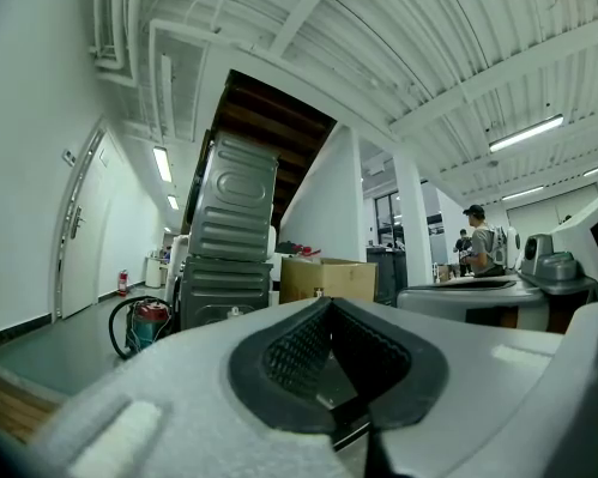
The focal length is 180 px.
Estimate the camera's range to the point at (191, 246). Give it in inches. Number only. 32.0
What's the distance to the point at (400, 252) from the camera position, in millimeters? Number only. 1719
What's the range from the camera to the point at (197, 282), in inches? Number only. 32.1
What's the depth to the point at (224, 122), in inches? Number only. 53.9
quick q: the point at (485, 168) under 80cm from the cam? no
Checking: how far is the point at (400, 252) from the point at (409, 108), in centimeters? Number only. 150.6
